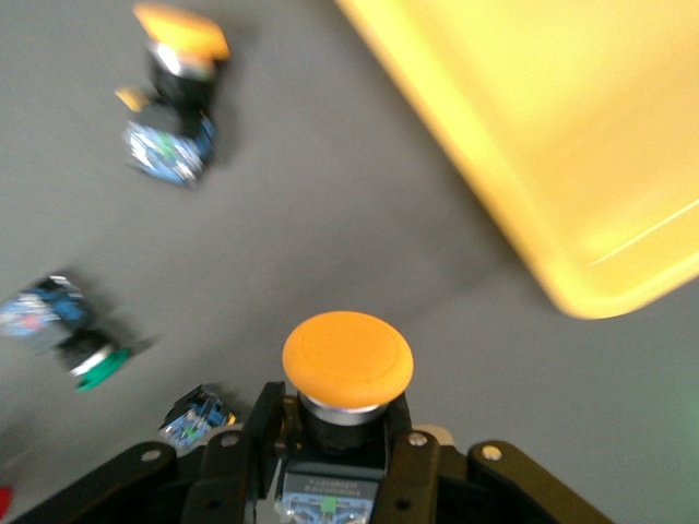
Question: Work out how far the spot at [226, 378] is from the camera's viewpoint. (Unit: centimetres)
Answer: Approximately 33.2 centimetres

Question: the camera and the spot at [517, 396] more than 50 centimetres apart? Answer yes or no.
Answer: No

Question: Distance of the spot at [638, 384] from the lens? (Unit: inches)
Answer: Approximately 13.3 inches

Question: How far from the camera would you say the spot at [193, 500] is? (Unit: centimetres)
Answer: Approximately 8.7 centimetres

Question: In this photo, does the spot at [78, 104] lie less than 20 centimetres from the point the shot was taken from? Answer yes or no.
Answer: No

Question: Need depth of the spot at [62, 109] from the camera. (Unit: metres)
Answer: Approximately 0.238 metres

